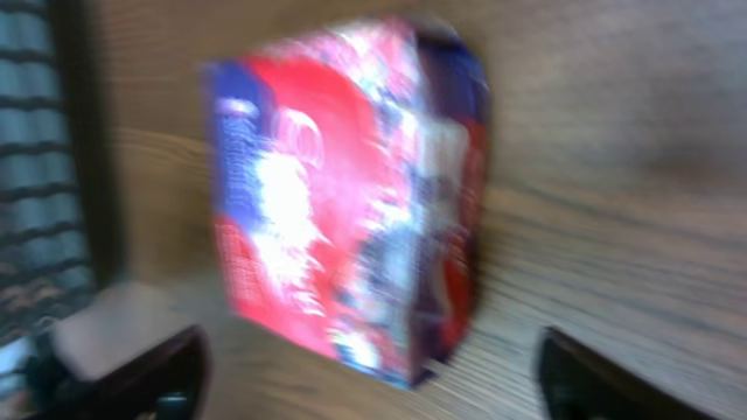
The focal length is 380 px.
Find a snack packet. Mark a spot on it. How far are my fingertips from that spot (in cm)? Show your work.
Where the fingertips would meet: at (369, 347), depth ≈ 9.5 cm
Snack packet: at (348, 109), depth ≈ 12.5 cm
Ahead = object depth − fingertip depth = 12.5 − 9.5 = 3.0 cm
Right of the fingertips ≈ -0.7 cm
Down from the fingertips ≈ -6.8 cm
Distance = √(ahead² + right² + down²) = √(3.0² + (-0.7)² + (-6.8)²) = 7.5 cm
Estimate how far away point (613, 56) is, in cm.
12.8
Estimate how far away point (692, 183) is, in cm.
12.2
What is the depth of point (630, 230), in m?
0.14
